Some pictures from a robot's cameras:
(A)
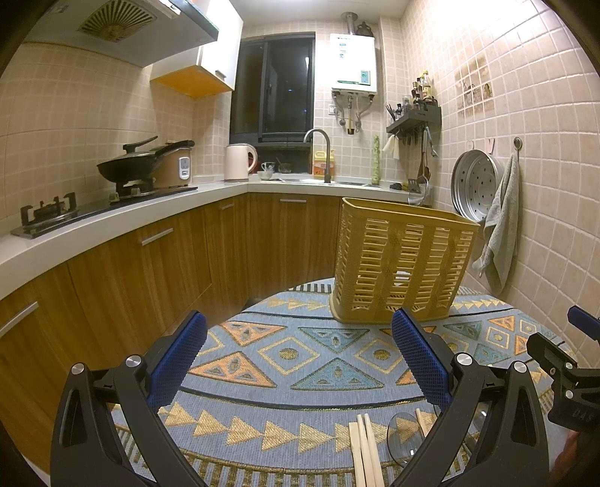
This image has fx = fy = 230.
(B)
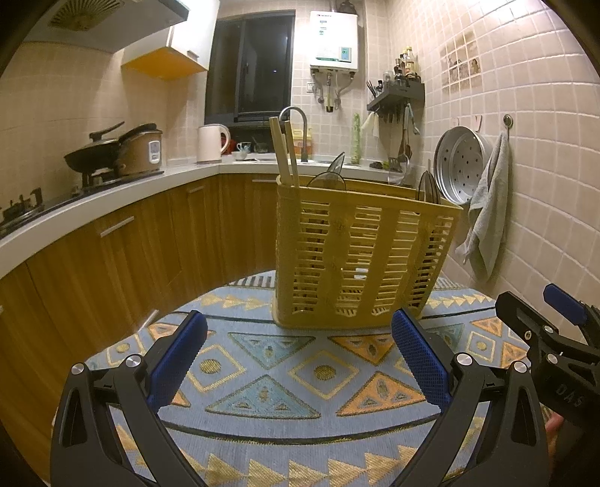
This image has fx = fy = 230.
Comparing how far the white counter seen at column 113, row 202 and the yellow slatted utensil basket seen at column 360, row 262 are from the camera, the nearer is the yellow slatted utensil basket.
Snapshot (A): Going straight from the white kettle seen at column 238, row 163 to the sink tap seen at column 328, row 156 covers 62.7 cm.
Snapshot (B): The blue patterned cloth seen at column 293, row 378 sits 17.7 cm from the camera.
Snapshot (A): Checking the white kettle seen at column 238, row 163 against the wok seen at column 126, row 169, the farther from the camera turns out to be the white kettle.
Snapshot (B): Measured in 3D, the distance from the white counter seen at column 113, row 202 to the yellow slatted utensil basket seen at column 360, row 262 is 61.2 cm.
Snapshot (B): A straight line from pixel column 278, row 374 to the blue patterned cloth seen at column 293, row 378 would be 1.3 cm long.
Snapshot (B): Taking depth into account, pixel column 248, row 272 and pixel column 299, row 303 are 121.5 cm apart.
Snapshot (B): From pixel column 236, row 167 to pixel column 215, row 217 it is 29.3 cm.
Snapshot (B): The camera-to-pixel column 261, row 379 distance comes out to 17.2 cm.
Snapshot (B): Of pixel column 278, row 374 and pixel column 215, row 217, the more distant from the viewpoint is pixel column 215, row 217.
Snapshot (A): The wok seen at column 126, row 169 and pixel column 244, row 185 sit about 66.0 cm from each other.
